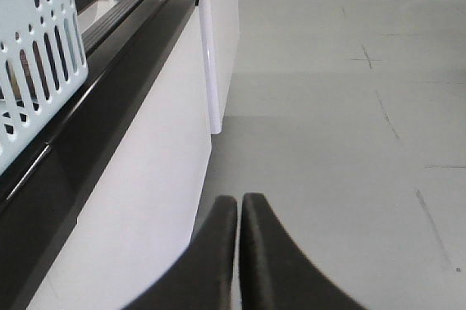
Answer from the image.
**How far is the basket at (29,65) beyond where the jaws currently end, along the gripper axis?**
Roughly 0.173 meters.

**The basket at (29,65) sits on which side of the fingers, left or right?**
Left, judging by the image.

